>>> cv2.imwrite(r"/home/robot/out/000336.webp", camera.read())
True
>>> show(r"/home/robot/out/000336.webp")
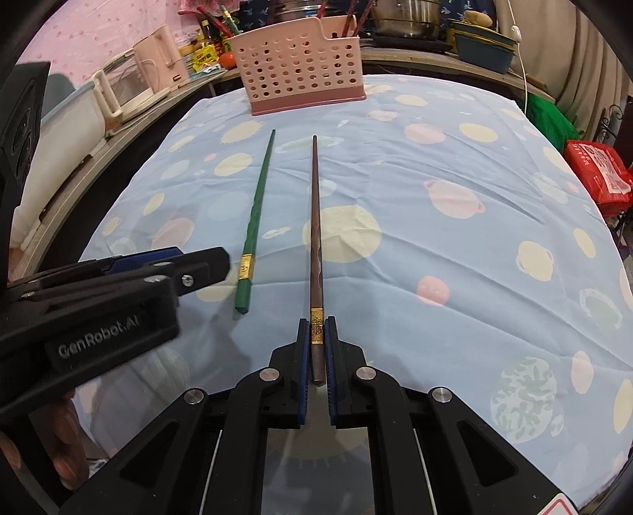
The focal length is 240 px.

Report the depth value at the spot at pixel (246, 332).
135 mm

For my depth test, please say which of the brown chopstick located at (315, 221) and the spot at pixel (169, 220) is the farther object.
the spot at pixel (169, 220)

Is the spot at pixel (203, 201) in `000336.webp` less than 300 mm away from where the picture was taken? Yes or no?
yes

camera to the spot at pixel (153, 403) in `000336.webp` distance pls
114 mm

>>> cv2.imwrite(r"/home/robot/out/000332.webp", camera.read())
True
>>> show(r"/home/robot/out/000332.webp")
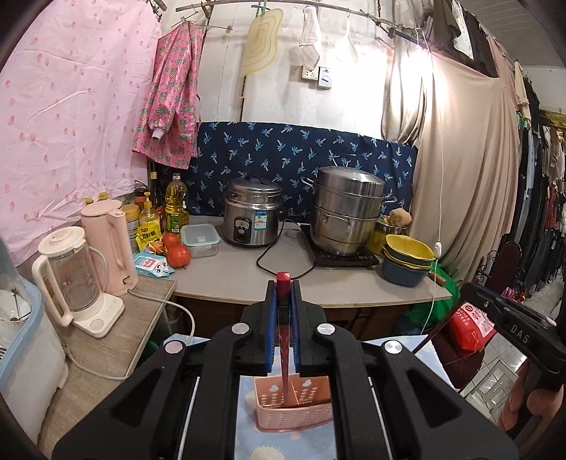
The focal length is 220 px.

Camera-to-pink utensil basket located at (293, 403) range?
262 mm

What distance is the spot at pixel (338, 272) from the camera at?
815 mm

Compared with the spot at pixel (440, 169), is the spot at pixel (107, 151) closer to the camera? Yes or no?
yes

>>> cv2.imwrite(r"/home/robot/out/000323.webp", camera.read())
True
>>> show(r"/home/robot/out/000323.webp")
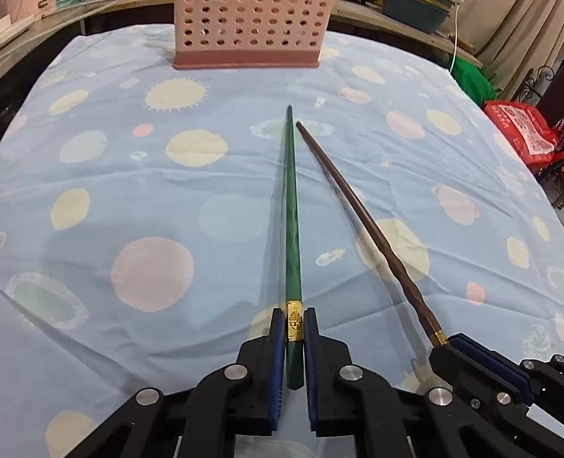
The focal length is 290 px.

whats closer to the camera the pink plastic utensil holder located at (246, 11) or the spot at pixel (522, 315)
the spot at pixel (522, 315)

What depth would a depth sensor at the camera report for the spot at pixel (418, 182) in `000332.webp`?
955 mm

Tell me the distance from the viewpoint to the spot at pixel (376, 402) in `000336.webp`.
65 mm

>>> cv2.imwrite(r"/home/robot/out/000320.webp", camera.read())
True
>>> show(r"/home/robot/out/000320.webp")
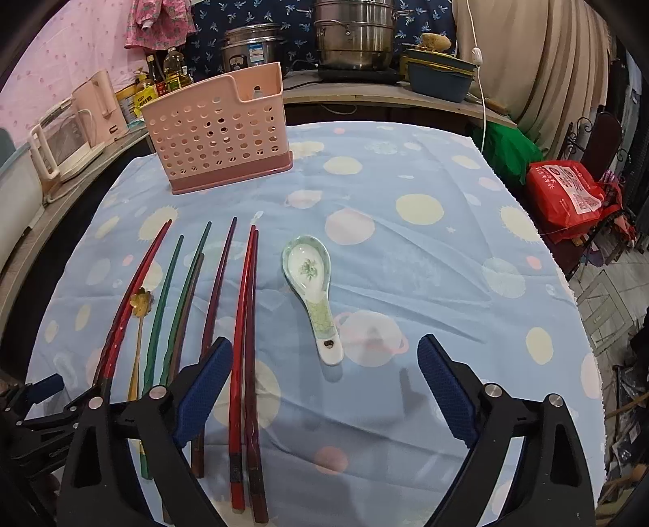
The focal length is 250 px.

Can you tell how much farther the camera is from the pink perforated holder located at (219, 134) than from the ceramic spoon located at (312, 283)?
60 mm

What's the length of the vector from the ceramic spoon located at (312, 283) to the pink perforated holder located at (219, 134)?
223 mm

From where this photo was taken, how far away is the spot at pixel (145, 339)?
170 mm

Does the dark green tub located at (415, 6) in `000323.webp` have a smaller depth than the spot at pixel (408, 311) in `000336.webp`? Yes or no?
no

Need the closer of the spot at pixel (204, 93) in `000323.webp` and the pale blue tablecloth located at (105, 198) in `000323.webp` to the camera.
the pale blue tablecloth located at (105, 198) in `000323.webp`

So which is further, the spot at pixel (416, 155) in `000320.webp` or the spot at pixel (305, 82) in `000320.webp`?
the spot at pixel (305, 82) in `000320.webp`

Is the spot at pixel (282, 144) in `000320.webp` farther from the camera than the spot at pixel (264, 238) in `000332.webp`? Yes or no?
no

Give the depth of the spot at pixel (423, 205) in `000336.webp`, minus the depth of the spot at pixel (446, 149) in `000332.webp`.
-680 mm

